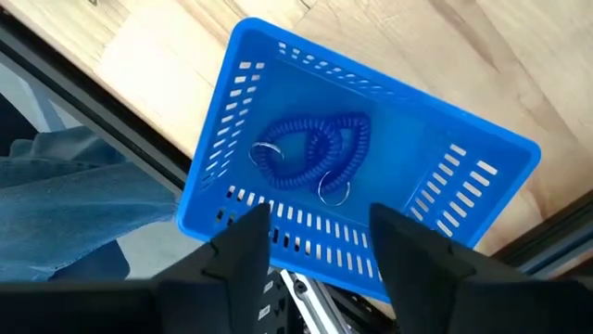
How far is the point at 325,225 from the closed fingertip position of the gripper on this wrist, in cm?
10.2

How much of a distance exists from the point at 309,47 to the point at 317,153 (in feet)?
0.247

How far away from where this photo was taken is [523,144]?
0.139m

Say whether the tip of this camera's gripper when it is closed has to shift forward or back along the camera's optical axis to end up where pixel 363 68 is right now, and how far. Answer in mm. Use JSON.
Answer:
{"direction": "forward", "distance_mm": 19}

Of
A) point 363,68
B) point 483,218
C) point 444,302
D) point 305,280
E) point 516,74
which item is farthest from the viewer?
point 305,280

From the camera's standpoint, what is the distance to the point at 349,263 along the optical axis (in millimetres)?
187

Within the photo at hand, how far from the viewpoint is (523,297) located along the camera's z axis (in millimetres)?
45

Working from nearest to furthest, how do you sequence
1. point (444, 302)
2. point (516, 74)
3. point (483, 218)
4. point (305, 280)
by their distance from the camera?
1. point (444, 302)
2. point (483, 218)
3. point (516, 74)
4. point (305, 280)

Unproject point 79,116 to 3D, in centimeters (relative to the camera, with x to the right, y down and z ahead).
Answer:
(-14.0, -3.2, 19.4)

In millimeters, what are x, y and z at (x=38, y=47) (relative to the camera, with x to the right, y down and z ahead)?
(-157, -72, 183)

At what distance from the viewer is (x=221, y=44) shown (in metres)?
0.180

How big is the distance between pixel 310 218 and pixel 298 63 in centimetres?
10.2

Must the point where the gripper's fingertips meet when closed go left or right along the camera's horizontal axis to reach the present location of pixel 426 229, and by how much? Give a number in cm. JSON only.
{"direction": "right", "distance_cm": 2.5}

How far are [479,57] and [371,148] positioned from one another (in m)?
0.083

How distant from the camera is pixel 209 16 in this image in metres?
0.174

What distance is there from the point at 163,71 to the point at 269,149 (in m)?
0.081

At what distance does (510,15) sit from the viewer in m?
0.171

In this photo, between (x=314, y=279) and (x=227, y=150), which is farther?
(x=314, y=279)

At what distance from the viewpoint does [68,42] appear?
18.1cm

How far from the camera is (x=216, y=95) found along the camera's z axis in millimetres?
133

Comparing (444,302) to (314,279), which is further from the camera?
(314,279)

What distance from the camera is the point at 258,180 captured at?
0.687ft

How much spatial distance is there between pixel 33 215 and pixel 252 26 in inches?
17.40

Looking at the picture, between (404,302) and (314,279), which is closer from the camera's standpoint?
(404,302)

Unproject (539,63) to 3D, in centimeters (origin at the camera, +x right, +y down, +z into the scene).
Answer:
(14.7, -6.2, 18.0)

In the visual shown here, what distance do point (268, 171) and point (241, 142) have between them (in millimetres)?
26

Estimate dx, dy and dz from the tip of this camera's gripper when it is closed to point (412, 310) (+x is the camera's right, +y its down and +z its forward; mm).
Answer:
(19, 18, -33)
